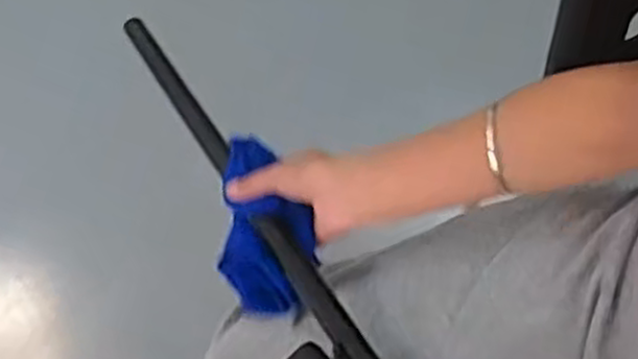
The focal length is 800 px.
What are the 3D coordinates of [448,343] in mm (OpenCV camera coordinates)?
(97, 123, 595)

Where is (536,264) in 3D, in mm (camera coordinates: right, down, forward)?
(158, 62, 571)

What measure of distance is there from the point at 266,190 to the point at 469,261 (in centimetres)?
16.8

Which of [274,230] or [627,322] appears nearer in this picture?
[627,322]

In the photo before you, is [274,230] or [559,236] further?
[274,230]

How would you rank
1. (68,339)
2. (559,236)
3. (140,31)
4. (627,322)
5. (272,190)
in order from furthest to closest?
(68,339) > (140,31) > (272,190) > (559,236) > (627,322)

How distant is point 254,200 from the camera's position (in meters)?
0.650

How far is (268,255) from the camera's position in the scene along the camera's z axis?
2.128 ft

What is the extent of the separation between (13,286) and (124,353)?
0.194m

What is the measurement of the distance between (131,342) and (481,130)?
2.817 feet

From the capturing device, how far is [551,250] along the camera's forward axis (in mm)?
569

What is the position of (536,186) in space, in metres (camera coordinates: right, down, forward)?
(0.144, 0.005, 0.517)

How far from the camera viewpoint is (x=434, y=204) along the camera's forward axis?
0.554m

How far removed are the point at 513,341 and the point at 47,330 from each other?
0.833 metres

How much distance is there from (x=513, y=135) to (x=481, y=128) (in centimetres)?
3.4

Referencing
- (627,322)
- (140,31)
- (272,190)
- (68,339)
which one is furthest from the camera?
(68,339)

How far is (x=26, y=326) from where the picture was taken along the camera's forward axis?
120.4 cm

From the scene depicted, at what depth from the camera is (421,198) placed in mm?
553

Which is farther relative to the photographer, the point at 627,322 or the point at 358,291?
the point at 358,291

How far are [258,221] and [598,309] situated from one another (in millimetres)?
271

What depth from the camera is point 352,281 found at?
686mm

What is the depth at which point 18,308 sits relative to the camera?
3.974ft

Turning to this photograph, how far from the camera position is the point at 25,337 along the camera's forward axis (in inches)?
47.05
